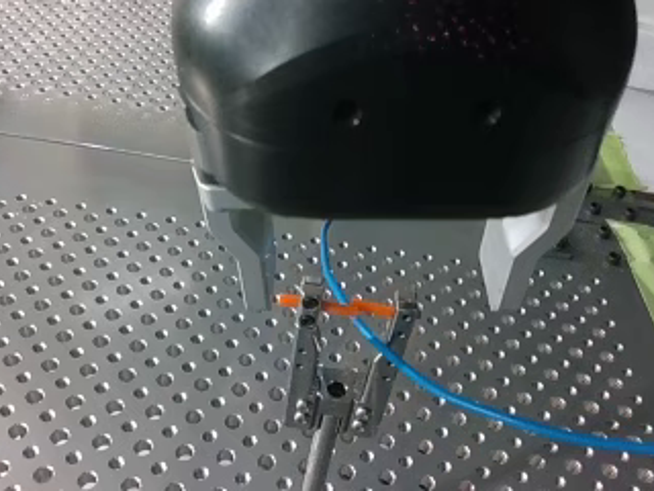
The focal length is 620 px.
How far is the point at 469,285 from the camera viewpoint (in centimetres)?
41.6

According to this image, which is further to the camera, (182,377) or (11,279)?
(11,279)

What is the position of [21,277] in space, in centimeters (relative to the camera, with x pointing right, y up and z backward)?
(-18.3, -1.9, -37.7)

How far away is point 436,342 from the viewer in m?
0.376

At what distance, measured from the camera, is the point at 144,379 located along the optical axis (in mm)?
330

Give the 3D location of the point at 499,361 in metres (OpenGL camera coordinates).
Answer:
(0.104, -0.069, -0.370)

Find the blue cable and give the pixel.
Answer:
(323,254)

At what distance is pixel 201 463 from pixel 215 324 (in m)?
0.089

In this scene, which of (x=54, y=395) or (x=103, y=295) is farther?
(x=103, y=295)

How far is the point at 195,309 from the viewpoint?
370 mm

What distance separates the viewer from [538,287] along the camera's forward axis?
0.423m

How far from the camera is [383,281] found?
0.411 m

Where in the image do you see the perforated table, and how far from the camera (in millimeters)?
(50, 307), 358 millimeters

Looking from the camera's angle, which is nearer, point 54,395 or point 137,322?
point 54,395

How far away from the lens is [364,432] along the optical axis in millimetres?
201

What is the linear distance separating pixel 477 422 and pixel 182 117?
342mm

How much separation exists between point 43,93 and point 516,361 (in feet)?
1.403

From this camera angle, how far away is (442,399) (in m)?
0.344

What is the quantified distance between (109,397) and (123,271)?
0.093 meters

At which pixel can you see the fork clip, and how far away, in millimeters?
(336, 393), 200 millimeters
